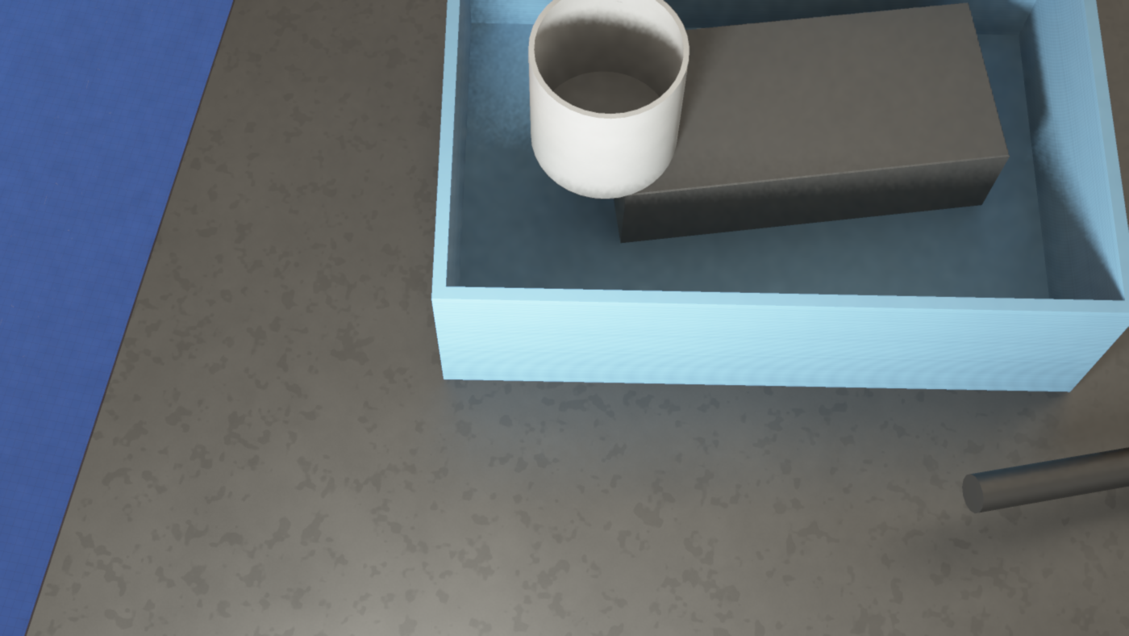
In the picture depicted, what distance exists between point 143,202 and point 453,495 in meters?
1.235

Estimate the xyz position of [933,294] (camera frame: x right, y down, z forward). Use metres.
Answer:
(0.229, -0.015, 0.974)

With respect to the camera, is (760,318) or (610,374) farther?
(610,374)

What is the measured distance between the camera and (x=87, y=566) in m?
0.901

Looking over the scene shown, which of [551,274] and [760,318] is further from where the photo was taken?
[551,274]

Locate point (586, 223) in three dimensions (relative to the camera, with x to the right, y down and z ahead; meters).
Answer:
(0.014, -0.059, 0.990)

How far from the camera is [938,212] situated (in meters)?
0.997

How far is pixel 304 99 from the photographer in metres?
1.025

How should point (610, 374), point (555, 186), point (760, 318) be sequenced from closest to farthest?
point (760, 318)
point (610, 374)
point (555, 186)

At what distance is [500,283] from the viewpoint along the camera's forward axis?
97.2cm

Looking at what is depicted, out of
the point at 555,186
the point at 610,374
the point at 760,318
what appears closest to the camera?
the point at 760,318

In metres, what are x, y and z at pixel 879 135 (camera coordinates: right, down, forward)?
(0.189, -0.110, 0.944)

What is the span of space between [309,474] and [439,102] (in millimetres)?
262

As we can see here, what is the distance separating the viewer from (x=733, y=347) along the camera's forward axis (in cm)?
89.7

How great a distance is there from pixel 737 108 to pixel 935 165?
0.404 feet

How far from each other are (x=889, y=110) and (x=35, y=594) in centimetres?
127.7

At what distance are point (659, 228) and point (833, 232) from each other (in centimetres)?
11.3

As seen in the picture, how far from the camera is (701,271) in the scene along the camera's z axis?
97.8 centimetres

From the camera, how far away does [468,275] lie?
97.4cm

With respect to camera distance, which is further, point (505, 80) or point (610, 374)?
point (505, 80)

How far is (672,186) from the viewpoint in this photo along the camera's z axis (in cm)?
92.8

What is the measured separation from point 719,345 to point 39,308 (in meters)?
1.310

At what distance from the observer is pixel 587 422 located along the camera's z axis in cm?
94.1
